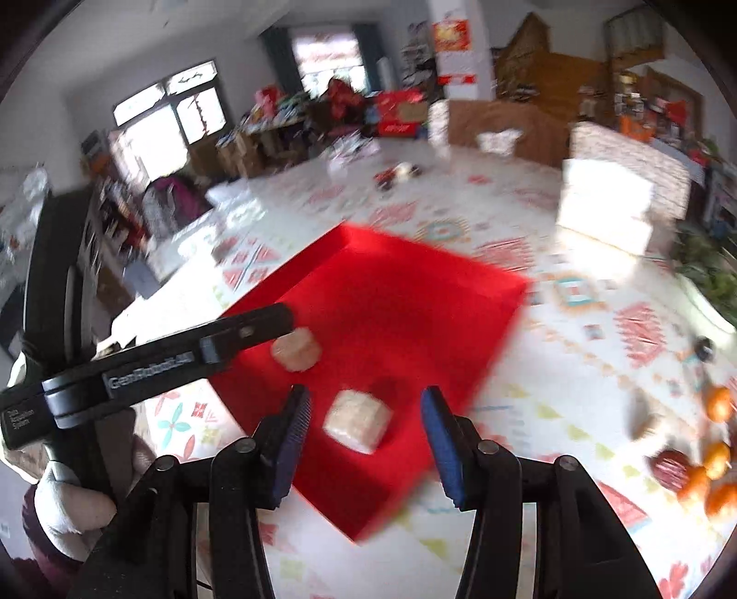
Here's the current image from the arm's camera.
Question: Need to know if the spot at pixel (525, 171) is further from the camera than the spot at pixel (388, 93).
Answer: nope

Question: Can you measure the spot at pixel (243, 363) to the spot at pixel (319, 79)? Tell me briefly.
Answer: roughly 6.269 metres

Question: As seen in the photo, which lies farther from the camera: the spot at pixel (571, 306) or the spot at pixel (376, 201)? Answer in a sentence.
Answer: The spot at pixel (376, 201) is further.

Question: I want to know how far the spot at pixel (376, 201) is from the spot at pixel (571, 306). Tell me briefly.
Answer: ~0.344 metres

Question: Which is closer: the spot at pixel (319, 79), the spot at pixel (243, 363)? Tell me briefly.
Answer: the spot at pixel (243, 363)

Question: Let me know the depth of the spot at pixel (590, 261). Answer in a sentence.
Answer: That's 0.259 metres.

